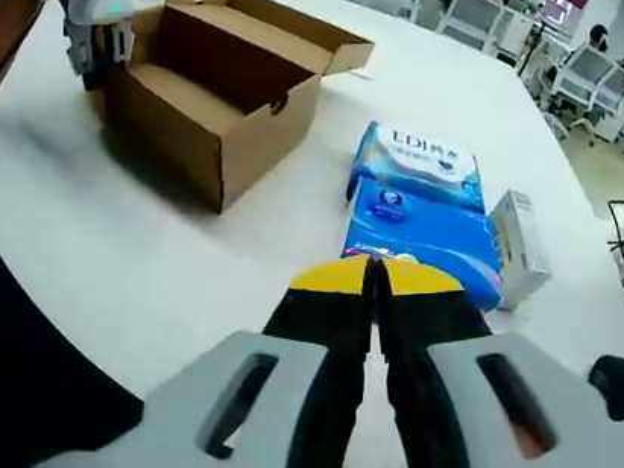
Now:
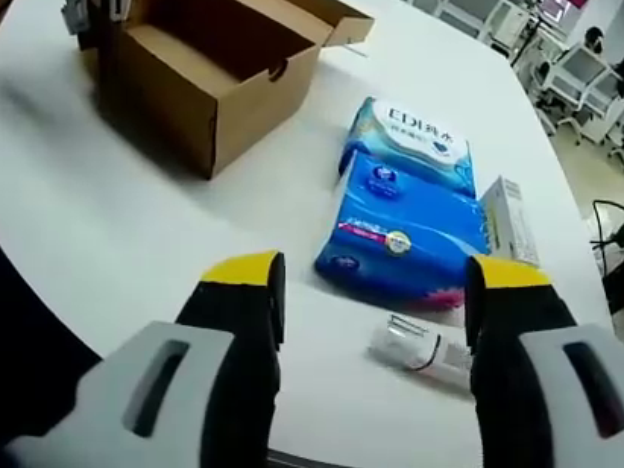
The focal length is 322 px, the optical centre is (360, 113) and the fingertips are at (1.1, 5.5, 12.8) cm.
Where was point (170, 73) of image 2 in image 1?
[174, 113]
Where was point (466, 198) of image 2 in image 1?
[475, 214]
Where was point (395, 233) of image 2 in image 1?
[403, 255]
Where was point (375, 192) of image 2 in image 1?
[382, 216]
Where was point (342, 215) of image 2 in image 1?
[349, 240]
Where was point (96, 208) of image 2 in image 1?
[114, 244]
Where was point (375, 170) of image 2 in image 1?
[381, 195]
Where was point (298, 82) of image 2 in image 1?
[302, 111]
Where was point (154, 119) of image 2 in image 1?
[162, 157]
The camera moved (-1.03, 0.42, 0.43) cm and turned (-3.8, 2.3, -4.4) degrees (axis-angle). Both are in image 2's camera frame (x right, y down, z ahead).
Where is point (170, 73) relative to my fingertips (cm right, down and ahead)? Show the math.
Same point in image 1: (174, 113)
Lens distortion: too large to triangulate
Depth ≈ 22.4 cm
Right of the camera ≈ -15.2 cm
Down from the camera ≈ -3.2 cm
Offset = (right, down, depth) - fingertips = (-15.2, -3.2, 22.4) - (1.1, 5.5, 12.8) = (-16.3, -8.7, 9.6) cm
Between the fingers? no
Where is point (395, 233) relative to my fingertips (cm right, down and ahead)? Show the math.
Same point in image 1: (403, 255)
Lens distortion: small
Without the rotation = (403, 255) rotated by (3.8, -2.3, 4.4) degrees = (379, 232)
Shift in x = 379 - 395 = -16 px
Pixels from centre = 379 - 360 = 19 px
Depth = (focal length · move right - pixels from centre · move ahead) / shift = (322 · (-1.03) - 19 · 0.43) / (-16) = (-331.66 - 8.17) / (-16) = -339.83 / (-16) = 21.2 cm
Right of the camera ≈ 2.4 cm
Down from the camera ≈ 8.3 cm
Offset = (right, down, depth) - fingertips = (2.4, 8.3, 21.2) - (1.1, 5.5, 12.8) = (1.3, 2.8, 8.4) cm
Between the fingers? no
